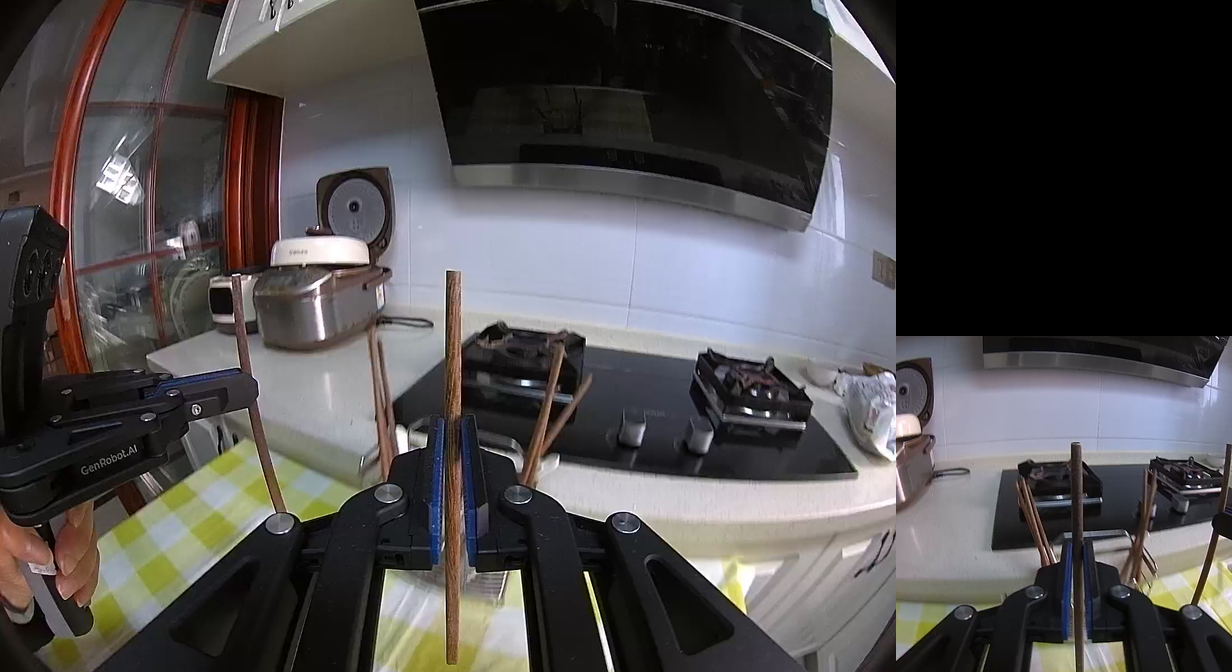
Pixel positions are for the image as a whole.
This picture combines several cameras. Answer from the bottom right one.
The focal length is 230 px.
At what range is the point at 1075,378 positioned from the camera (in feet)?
2.539

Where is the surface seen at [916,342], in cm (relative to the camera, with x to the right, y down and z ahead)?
(-57.4, -59.4, 57.2)

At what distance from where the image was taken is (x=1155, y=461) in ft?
2.502

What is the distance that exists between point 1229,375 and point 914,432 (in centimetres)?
143.8

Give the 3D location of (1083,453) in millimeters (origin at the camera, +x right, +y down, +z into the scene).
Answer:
(79, -205, 917)

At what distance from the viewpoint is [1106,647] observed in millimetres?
325

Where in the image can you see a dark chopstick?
(1078, 507)

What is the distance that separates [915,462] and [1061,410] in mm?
554

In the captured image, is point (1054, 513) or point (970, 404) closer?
point (1054, 513)

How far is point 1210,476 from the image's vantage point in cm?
64.4

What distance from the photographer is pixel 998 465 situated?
841 mm

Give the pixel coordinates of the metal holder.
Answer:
[1109, 535]

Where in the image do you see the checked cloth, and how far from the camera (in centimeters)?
(1209, 589), 41.7 centimeters

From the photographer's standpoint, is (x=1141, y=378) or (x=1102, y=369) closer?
(x=1102, y=369)

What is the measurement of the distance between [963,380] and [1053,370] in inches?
13.31

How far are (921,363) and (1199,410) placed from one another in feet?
3.962

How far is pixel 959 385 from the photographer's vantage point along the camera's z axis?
2.304 feet

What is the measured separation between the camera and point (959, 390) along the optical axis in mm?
709

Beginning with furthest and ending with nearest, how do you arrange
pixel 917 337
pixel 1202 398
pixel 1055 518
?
1. pixel 1202 398
2. pixel 917 337
3. pixel 1055 518

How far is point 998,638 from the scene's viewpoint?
5.6 cm
